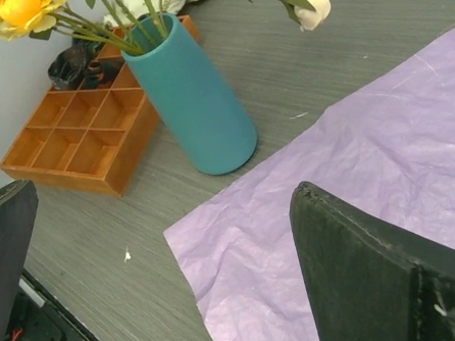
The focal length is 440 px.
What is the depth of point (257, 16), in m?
0.765
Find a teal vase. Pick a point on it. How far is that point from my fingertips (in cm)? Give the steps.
Where the fingertips would meet: at (159, 192), depth ≈ 14.9 cm
Teal vase: at (190, 94), depth ≈ 48.9 cm
Forward = object depth - fingertip depth = 48.9 - 14.9 = 34.0 cm
Right of the fingertips ≈ 2.7 cm
Down from the fingertips ≈ -6.7 cm
Straight-line distance = √(forward² + right² + down²) = √(34.0² + 2.7² + (-6.7)²) = 34.8 cm
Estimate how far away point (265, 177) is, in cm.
55.1
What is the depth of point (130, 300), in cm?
53.8
